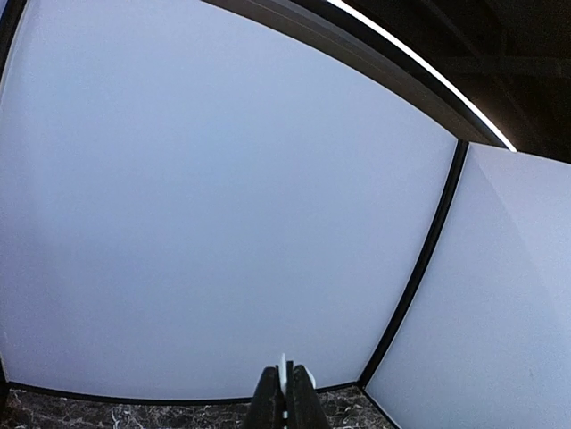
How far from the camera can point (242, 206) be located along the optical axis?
637 mm

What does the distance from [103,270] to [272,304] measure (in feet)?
1.353

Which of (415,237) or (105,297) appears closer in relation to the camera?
(105,297)

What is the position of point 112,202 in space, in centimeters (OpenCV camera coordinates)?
(-31.2, -2.5, 52.1)

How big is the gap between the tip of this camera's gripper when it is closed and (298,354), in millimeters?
840

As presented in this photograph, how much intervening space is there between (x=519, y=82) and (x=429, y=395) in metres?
3.386

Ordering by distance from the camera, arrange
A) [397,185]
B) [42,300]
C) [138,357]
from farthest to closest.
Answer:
[397,185] → [138,357] → [42,300]

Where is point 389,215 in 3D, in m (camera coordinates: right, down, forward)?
(0.317, 0.001, 0.833)

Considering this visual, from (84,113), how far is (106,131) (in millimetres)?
56

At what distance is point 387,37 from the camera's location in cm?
228.4

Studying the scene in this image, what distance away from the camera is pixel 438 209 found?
92.2cm

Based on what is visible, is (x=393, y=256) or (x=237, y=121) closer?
(x=237, y=121)

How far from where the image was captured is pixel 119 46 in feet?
1.437

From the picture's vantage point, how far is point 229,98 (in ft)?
1.827

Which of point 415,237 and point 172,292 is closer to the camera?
point 172,292

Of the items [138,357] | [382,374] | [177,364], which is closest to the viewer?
[138,357]

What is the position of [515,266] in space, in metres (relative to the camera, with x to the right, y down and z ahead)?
(0.657, 0.141, 0.664)

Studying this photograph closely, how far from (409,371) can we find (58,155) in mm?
1157

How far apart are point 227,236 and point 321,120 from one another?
32.7cm

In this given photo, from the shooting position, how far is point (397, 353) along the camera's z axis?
964 mm

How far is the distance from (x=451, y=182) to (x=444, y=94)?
9.003 feet

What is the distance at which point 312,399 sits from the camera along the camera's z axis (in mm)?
71

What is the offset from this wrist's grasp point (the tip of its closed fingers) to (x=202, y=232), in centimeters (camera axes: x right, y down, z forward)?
(-15.9, -1.9, 52.5)

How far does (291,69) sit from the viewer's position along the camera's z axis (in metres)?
0.587

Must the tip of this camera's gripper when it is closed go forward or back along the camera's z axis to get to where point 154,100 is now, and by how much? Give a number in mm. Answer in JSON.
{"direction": "forward", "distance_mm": 406}

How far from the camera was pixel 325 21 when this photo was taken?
2.283m

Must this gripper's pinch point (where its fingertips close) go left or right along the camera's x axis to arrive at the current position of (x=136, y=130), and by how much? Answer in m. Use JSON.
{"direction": "left", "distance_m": 0.260}
